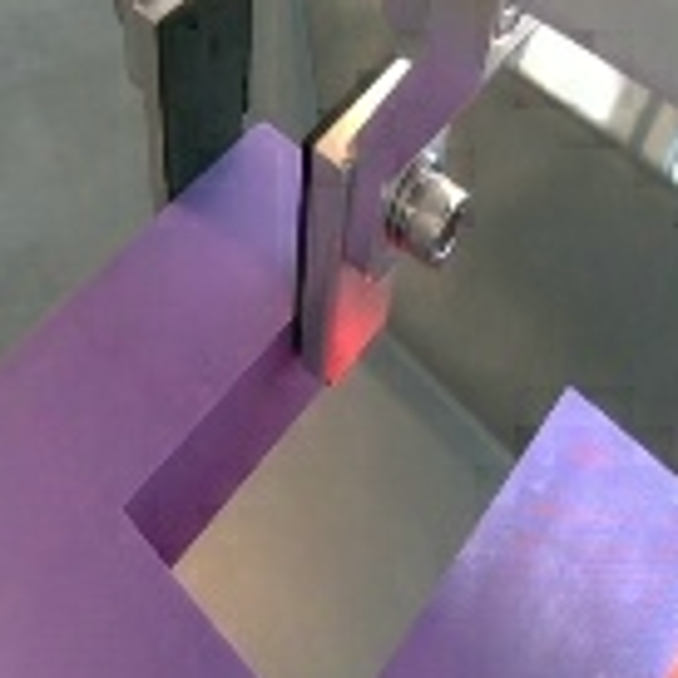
- distance from camera to the spot at pixel (x=477, y=66): 11 centimetres
- farther target (the spot at pixel (x=314, y=240), the spot at pixel (x=645, y=358)): the spot at pixel (x=645, y=358)
- the spot at pixel (x=249, y=339) distance from lens: 13 centimetres
- the spot at pixel (x=442, y=368) depth from viewpoint: 53 centimetres
- the spot at pixel (x=512, y=457) z-depth: 50 centimetres
- depth at the spot at pixel (x=665, y=437): 46 centimetres
